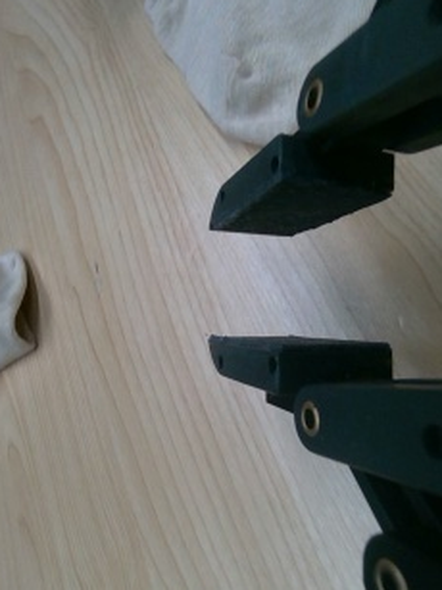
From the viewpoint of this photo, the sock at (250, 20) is 17 cm away.
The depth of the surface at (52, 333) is 23 cm.
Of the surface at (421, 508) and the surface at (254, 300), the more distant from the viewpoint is the surface at (254, 300).
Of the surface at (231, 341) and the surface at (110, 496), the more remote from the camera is the surface at (110, 496).
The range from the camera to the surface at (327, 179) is 8 cm.
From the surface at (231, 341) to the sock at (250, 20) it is 14 cm.
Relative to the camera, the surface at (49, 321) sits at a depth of 23 cm.
